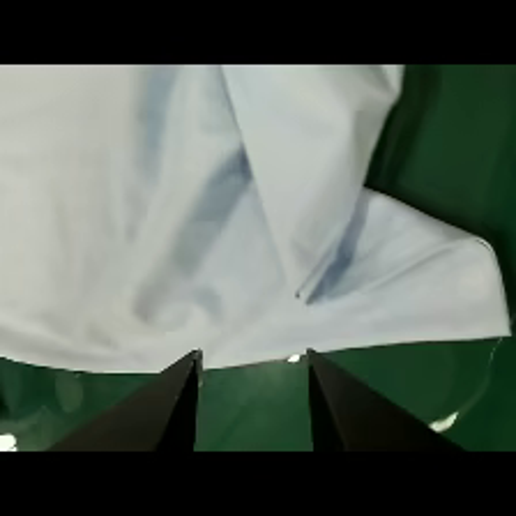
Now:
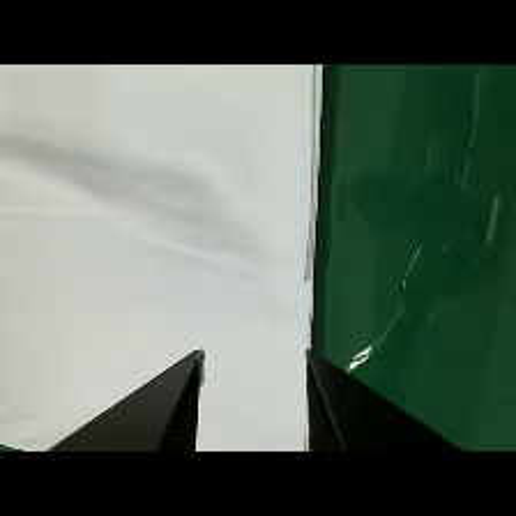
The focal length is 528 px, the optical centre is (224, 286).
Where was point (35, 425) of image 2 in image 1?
[142, 356]
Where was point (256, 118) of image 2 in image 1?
out of view
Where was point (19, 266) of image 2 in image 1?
[155, 172]
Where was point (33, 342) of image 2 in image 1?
[155, 260]
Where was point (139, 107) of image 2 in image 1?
out of view
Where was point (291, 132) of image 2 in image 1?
out of view
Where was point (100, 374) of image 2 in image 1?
[224, 299]
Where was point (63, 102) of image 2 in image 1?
out of view
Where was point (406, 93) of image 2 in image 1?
out of view
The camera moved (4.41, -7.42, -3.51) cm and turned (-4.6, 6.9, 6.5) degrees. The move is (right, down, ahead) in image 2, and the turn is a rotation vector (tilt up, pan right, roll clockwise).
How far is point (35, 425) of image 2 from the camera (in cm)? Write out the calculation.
In image 1: (142, 356)
Lens distortion: small
Corrected for the turn = (142, 356) rotated by (4.6, -6.9, -6.5) degrees = (83, 327)
Shift in y = 327 - 425 = -98 px
Pixels from centre = 327 - 286 = 41 px
Depth = (focal length * move down - pixels from centre * move ahead) / shift = (528 * (-7.42) - 41 * (-3.51)) / (-98) = (-3917.76 - (-143.91)) / (-98) = -3773.85 / (-98) = 38.5 cm
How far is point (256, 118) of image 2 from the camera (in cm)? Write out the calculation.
In image 1: out of view, so can't triangulate
Depth ~ 26.5 cm
